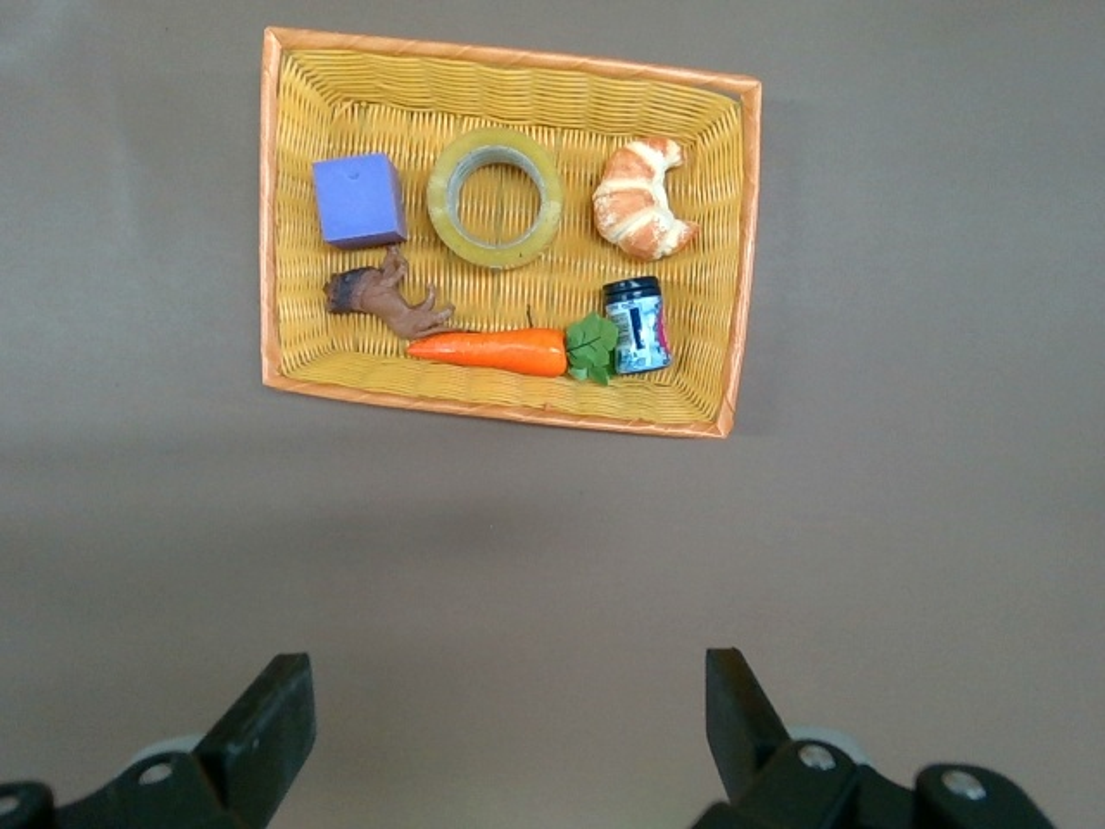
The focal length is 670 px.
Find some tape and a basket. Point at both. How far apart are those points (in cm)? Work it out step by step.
Tape: at (480, 147), depth ≈ 55.2 cm
Basket: at (339, 94), depth ≈ 56.4 cm
Offset across the image ≈ 13.2 cm
Depth offset = 56.4 - 55.2 = 1.2 cm
Straight-line distance = √(offset across the image² + depth offset²) = √(13.2² + 1.2²) = 13.3 cm
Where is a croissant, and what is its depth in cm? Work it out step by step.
Position in the image: (634, 216)
Edge pixels: (629, 143), (654, 260)
Apparent span = √((654 - 629)² + (260 - 143)²) = 120 px
Physical span ≈ 9.7 cm
Distance = focal length · physical span / apparent span = 670 · 9.7 / 120 = 54.2 cm
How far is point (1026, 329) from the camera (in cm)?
60.1
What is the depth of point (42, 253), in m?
0.602
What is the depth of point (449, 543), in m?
0.628
